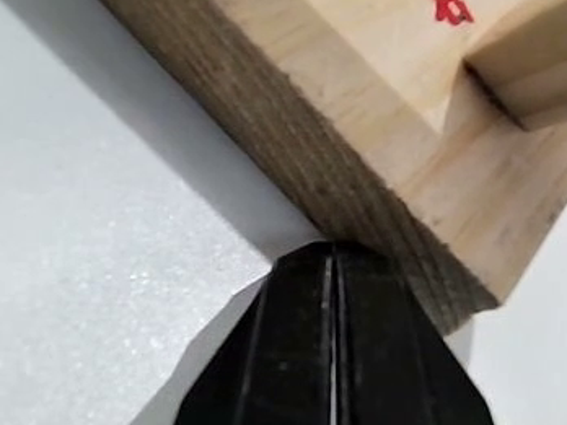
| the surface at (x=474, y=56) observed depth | 9.0 centimetres |
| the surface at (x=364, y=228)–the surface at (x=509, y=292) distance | 2.6 centimetres |
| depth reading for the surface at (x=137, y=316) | 8.3 centimetres |
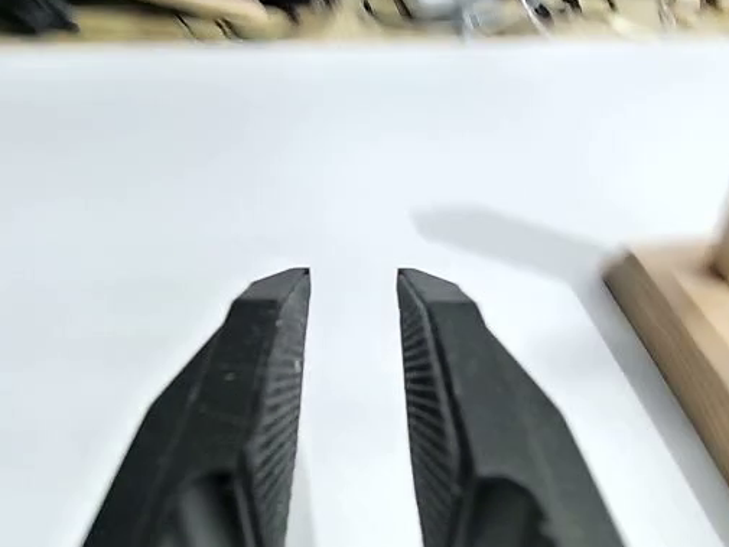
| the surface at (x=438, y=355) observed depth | 6.7 centimetres |
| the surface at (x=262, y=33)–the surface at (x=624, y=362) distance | 37.4 centimetres |
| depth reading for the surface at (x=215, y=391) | 6.1 centimetres |
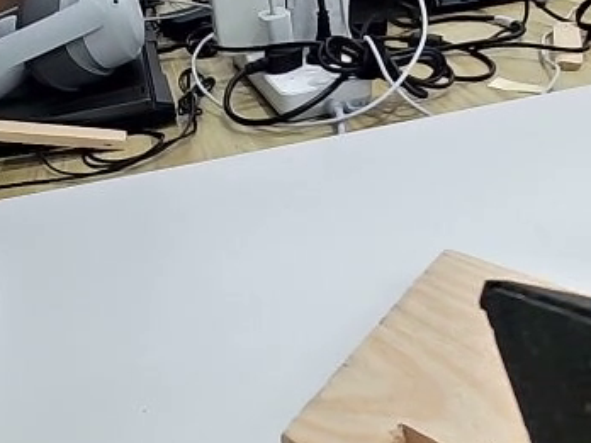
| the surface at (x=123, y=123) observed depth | 47.9 centimetres |
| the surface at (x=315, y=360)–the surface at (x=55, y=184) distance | 28.4 centimetres |
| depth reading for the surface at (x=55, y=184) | 40.8 centimetres |
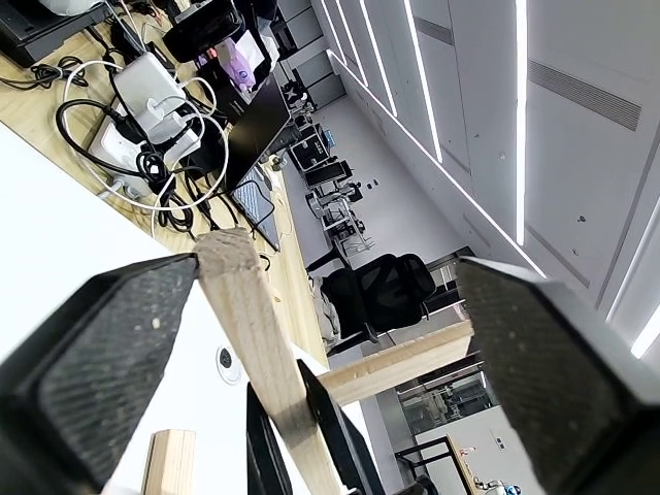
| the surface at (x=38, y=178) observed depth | 30.2 centimetres |
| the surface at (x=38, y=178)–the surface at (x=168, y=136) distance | 19.4 centimetres |
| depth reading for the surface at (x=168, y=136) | 46.1 centimetres |
